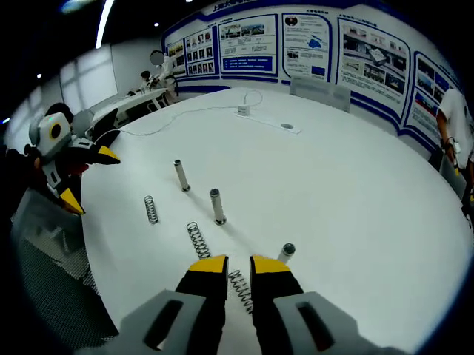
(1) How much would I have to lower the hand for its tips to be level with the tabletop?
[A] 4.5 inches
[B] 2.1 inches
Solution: [B]
